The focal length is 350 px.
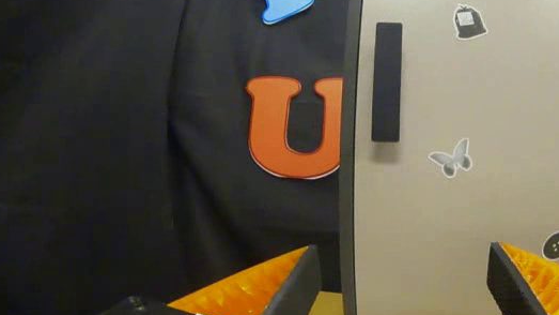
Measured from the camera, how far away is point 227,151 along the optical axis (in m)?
0.941

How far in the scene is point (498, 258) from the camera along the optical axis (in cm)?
12.2

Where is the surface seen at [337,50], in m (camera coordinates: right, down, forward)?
(0.142, -0.313, 0.845)

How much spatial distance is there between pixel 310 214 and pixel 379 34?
1.991 feet

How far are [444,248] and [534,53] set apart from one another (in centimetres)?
29.1

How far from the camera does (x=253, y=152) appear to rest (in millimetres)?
914

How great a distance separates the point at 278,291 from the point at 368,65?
31.5 centimetres

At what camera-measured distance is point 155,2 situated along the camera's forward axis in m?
0.866

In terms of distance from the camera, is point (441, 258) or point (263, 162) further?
point (263, 162)

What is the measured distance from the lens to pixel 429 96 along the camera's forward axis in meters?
0.346

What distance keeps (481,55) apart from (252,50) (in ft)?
2.333

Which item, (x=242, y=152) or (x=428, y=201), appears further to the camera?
(x=242, y=152)

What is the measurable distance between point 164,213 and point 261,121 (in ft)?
1.378

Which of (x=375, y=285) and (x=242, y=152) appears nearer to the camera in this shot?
(x=375, y=285)

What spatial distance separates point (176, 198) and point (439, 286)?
0.801 metres

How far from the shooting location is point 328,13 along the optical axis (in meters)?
0.859

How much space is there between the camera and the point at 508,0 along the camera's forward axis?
11.94 inches

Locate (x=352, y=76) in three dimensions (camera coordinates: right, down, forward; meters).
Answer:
(0.080, -0.103, 0.369)

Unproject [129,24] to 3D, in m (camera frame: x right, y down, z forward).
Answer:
(-0.445, -0.364, 0.820)

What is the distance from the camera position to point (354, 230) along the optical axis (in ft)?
1.255

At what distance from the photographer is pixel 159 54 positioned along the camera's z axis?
91.1 centimetres
